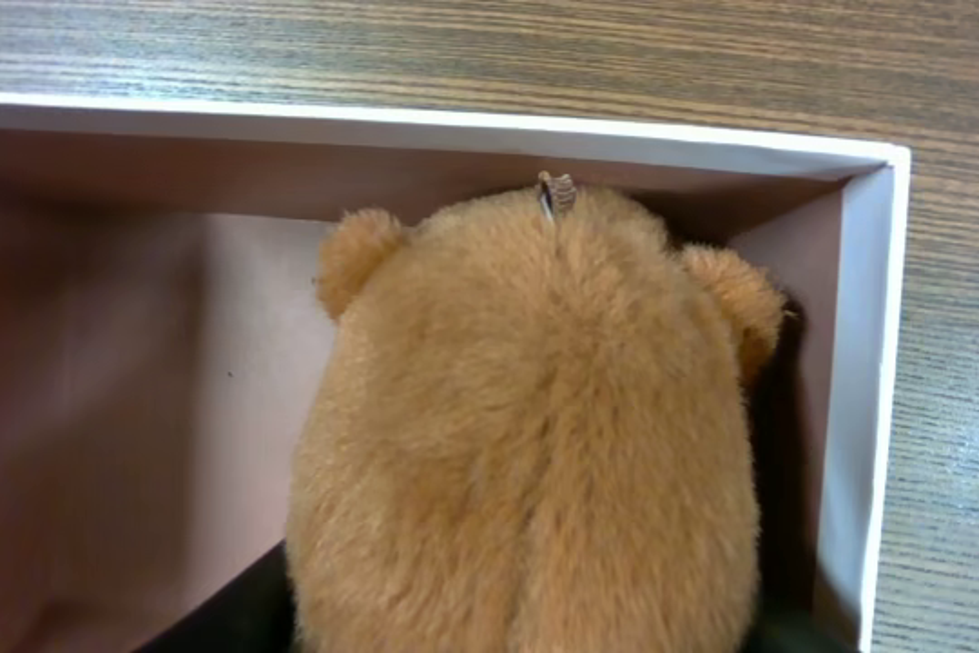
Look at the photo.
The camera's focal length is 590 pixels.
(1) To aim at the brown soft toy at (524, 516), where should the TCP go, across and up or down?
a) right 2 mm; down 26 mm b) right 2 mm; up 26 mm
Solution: b)
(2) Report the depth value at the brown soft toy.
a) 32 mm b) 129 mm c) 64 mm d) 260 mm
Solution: c)
